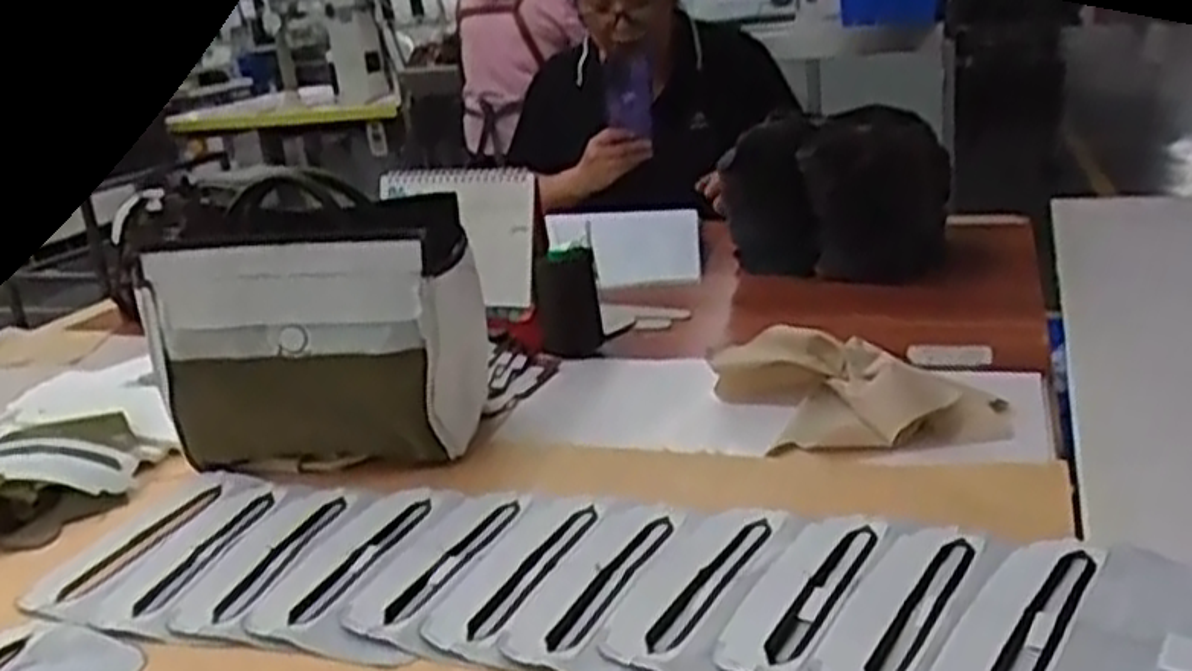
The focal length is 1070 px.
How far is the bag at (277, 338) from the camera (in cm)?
87.1
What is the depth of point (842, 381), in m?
0.870
